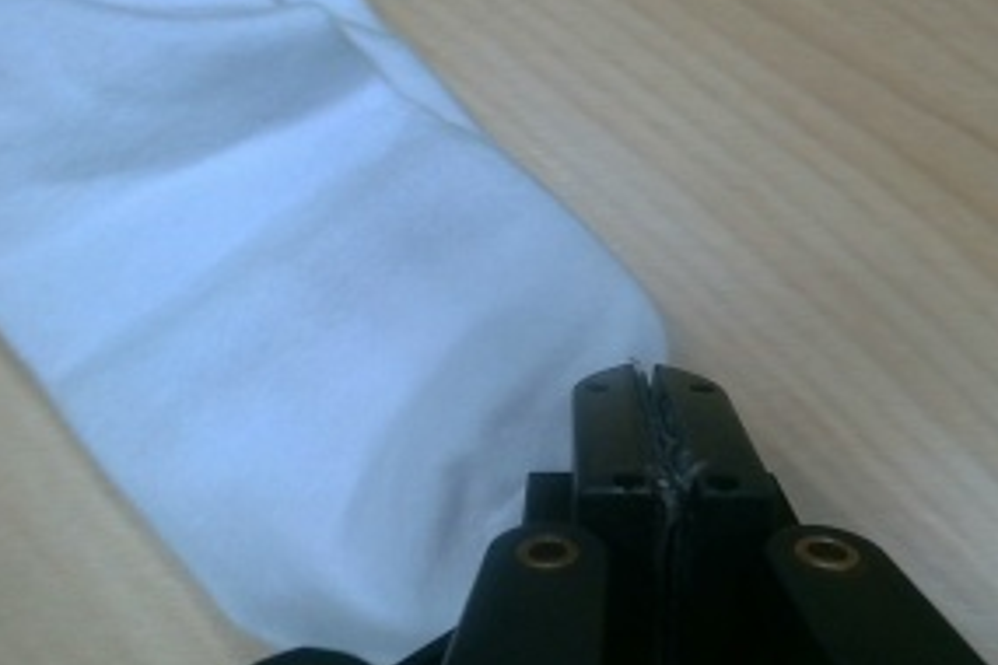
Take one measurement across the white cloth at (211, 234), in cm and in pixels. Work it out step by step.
True size ~ 9.2 cm
Opposite edges: (49, 391), (405, 49)
Size in the image = sqrt((405 - 49)**2 + (391 - 49)**2) = 494 px
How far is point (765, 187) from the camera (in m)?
0.149
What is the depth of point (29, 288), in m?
0.136
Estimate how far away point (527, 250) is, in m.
0.126
